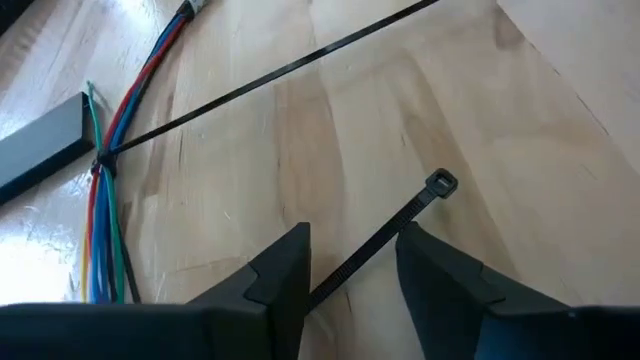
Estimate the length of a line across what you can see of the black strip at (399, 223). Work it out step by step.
Physical size ≈ 6.3 cm
Edges: (311, 310), (451, 174)
Size in pixels = √((451 - 311)² + (310 - 174)²) = 195 px
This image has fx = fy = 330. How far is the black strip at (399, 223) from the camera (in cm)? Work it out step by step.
Depth = focal length × physical size / size in pixels = 330 × 6.3 / 195 = 10.7 cm
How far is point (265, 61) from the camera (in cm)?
17.2
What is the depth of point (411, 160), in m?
0.12
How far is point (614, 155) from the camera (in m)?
0.10
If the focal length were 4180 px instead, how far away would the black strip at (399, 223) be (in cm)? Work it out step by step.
Depth = focal length × physical size / size in pixels = 4180 × 6.3 / 195 = 135.0 cm
